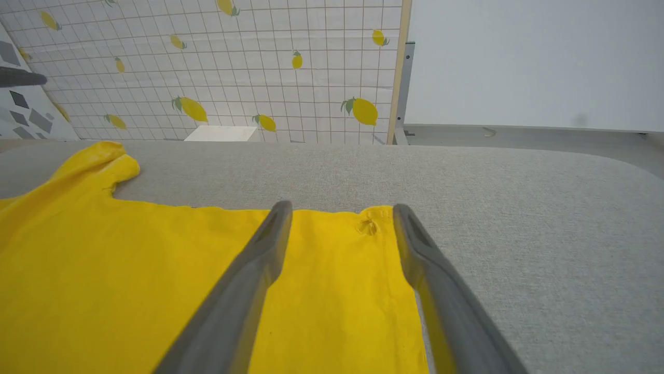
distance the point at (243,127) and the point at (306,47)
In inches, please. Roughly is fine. 14 in
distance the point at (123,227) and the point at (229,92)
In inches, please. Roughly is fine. 28 in
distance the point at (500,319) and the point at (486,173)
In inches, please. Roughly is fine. 7 in
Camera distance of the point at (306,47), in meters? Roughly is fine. 0.73 m
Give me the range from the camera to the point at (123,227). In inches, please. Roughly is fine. 9 in
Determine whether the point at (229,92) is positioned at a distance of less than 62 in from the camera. yep
